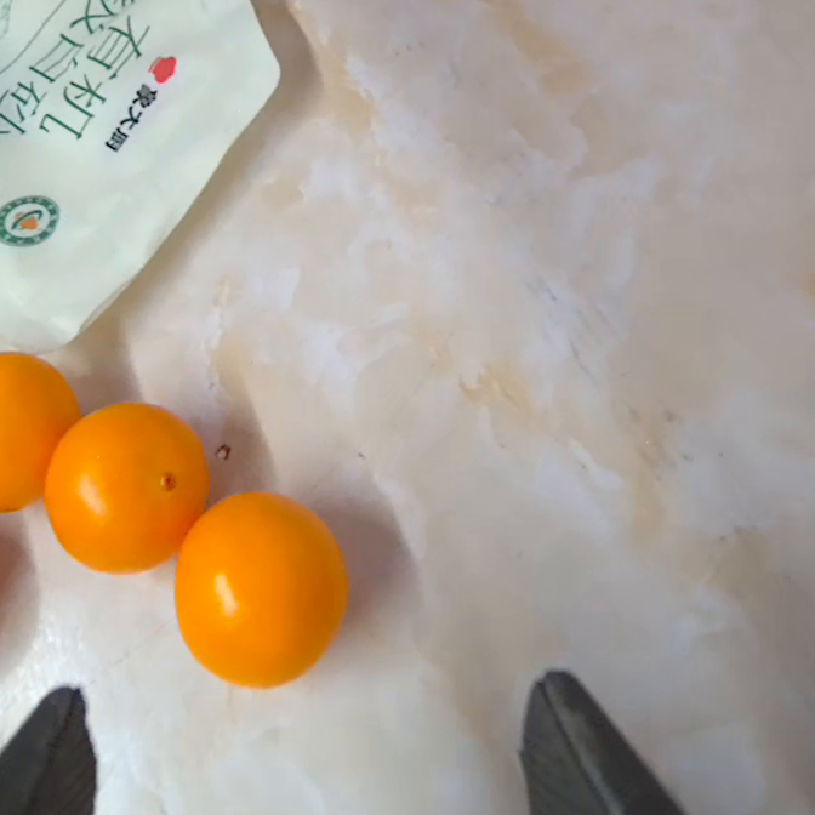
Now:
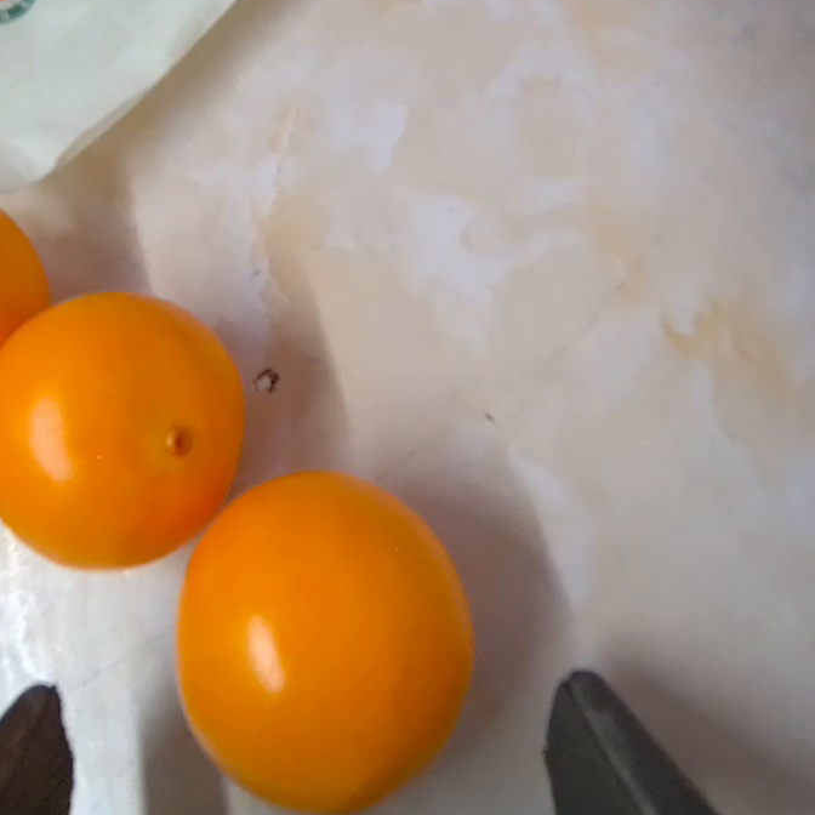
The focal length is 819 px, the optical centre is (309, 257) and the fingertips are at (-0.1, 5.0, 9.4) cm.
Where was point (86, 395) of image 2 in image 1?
[112, 461]
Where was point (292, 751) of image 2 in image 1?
[245, 649]
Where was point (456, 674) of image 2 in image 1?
[334, 593]
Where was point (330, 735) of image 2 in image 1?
[267, 637]
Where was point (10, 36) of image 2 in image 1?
[42, 252]
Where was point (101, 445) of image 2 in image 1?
[122, 489]
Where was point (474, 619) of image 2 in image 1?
[349, 566]
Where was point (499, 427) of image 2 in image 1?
[366, 460]
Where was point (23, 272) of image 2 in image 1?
[64, 401]
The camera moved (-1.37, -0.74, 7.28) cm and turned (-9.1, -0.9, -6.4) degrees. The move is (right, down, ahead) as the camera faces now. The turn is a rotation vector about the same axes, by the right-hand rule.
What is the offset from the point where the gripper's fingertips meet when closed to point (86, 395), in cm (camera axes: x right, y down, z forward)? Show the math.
Match in image 1: (112, 461)
Lens distortion: small, but non-square pixels can throw off triangulation
Estimated depth ≈ 9.5 cm
Right of the camera = (x − centre x) × depth / focal length = (86 − 309) × 9.5 / 819 = -2.6 cm
Down from the camera = (y − centre y) × depth / focal length = (395 − 257) × 9.5 / 819 = 1.6 cm
From the fingertips = (right, down, depth) − fingertips = (-2.6, 1.6, 9.5) − (-0.1, 5.0, 9.4) = (-2.5, -3.4, 0.1) cm
Would closing now pinch that exact spot? no
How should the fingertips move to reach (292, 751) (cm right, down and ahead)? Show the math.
Match in image 1: (245, 649)
Lens distortion: small
With the camera's turn undone = (245, 649) rotated by (9.1, 0.9, 6.4) degrees = (228, 491)
Shift in y = 491 − 751 = -260 px
Pixels from centre = 491 − 257 = 234 px
Depth = (focal length × move down − pixels from centre × move ahead) / shift = (819 × (-0.74) − 234 × 7.28) / (-260) = (-606.06 − 1703.52) / (-260) = -2309.58 / (-260) = 8.9 cm
Right of the camera ≈ -0.2 cm
Down from the camera ≈ 5.0 cm
From the fingertips = (right, down, depth) − fingertips = (-0.2, 5.0, 8.9) − (-0.1, 5.0, 9.4) = (-0.1, 0.0, -0.5) cm
Would closing now pinch that exact spot? yes
